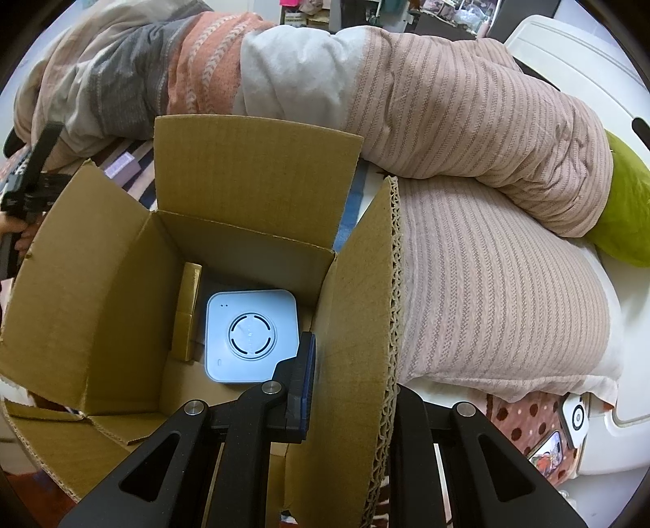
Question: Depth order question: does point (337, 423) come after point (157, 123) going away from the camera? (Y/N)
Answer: N.

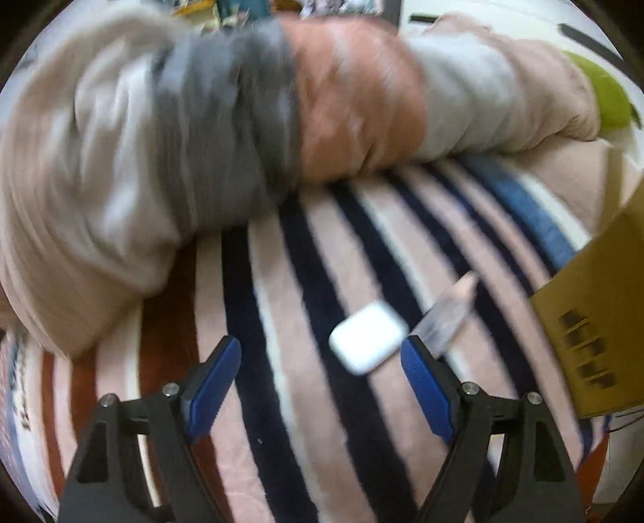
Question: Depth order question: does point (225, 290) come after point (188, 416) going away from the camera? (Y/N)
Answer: Y.

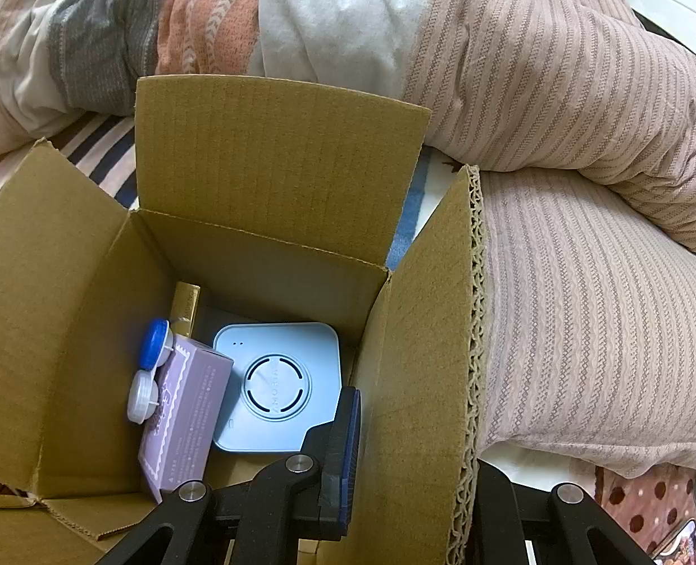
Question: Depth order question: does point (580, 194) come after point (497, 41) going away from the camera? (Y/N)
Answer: Y.

